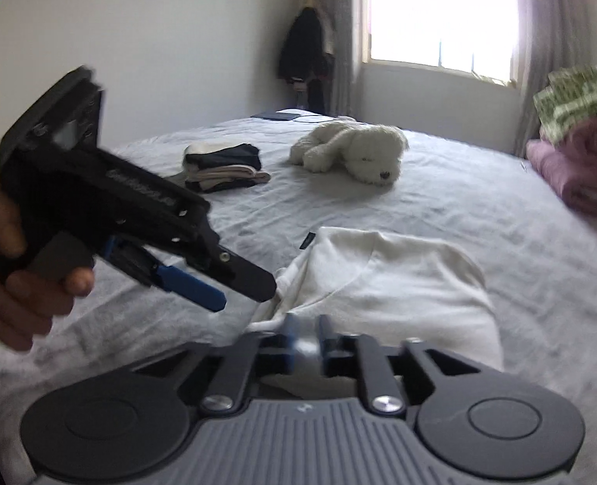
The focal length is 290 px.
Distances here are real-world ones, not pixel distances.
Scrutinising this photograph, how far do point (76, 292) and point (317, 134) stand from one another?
63.9cm

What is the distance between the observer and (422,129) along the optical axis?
2152 mm

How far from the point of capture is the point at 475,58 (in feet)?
5.69

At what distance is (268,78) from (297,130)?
1.48 meters

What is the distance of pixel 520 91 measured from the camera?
150.0cm

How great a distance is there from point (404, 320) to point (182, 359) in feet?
0.48

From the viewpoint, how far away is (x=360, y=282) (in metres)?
0.21

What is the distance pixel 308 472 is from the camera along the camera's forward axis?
0.04 metres

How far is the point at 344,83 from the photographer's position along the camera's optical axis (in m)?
2.24

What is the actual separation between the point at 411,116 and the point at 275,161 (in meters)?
2.01

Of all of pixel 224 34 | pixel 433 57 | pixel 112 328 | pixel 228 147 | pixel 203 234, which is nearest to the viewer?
pixel 203 234

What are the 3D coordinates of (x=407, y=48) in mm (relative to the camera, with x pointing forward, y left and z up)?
(2027, -956, 1739)

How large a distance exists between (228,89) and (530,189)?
205.8 cm

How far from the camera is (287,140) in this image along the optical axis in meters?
0.93

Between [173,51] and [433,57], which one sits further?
[433,57]

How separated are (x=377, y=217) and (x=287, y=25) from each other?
2572 millimetres

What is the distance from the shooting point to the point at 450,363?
0.07 meters

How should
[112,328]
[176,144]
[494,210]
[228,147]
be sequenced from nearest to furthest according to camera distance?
[112,328], [494,210], [228,147], [176,144]

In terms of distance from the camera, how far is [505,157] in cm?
102.3

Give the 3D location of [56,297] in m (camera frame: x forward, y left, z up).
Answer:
(0.116, 0.133, -0.029)

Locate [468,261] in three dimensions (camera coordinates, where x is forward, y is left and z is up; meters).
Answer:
(0.226, -0.151, -0.016)

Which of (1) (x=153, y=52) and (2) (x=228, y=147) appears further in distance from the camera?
(1) (x=153, y=52)

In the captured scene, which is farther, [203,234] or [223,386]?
[203,234]
